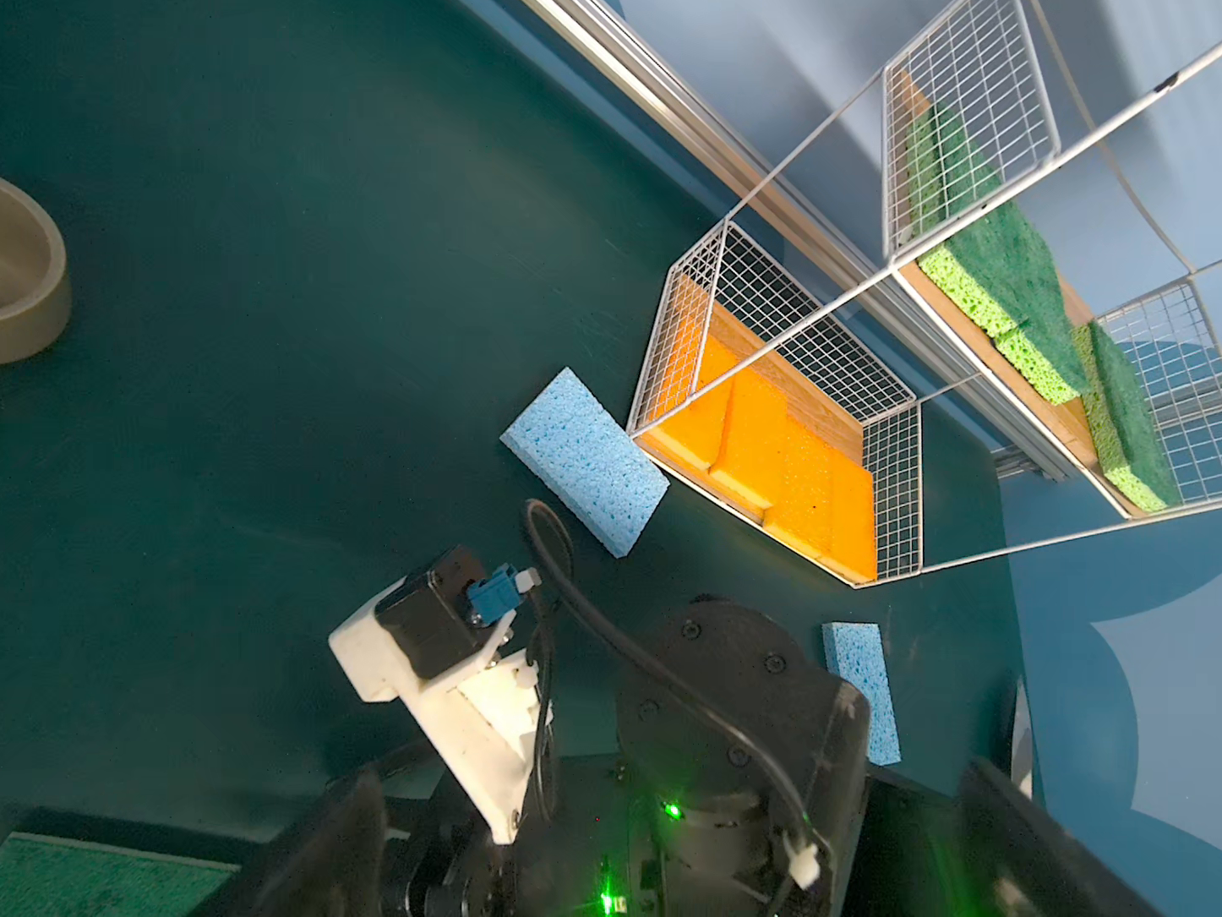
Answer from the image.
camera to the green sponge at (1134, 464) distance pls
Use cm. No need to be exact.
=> I'd say 35 centimetres.
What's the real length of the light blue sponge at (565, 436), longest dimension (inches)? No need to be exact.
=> Probably 5 inches.
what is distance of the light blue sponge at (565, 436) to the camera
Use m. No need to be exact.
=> Maybe 0.39 metres.
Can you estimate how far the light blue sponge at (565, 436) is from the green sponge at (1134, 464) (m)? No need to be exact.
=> Around 0.36 metres.
